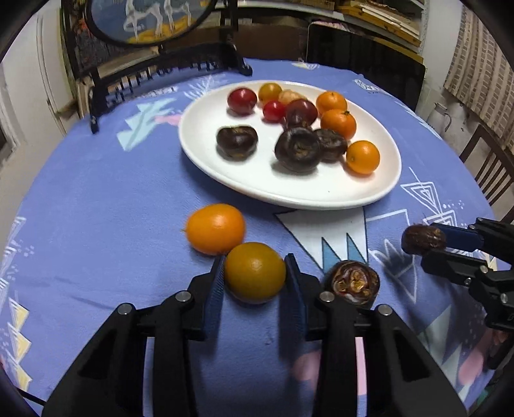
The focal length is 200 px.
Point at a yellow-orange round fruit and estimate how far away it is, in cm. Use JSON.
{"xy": [254, 268], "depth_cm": 9.5}
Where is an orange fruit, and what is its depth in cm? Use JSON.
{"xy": [215, 229], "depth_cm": 11.8}
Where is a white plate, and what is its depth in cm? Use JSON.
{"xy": [329, 189], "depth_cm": 16.9}
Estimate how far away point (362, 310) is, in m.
0.070
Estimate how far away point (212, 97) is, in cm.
23.0
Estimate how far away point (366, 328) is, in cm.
6.2
